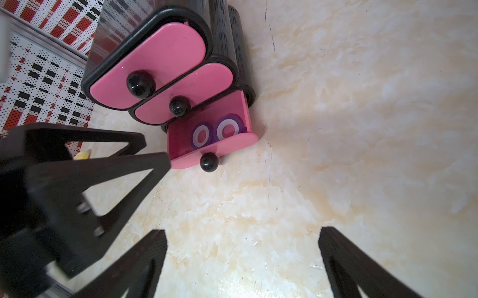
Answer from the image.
Prompt: Using camera axes x right, y down, z forward, what displacement in centimetres would take the gripper's fingertips to the glossy black knob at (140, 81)?
Response: (-11.8, -12.2, 10.0)

Prompt: Please report the offset of the purple tape roll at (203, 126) from the fingertips as a signed x, y, z triple in centimetres along the camera axes x right, y down, z forward.
Response: (-7.1, -8.6, 22.4)

